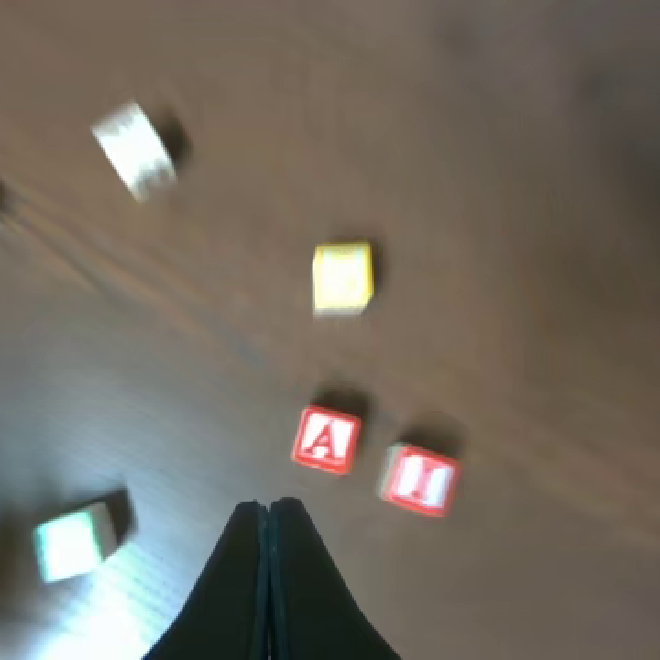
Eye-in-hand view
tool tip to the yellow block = 0.25 metres
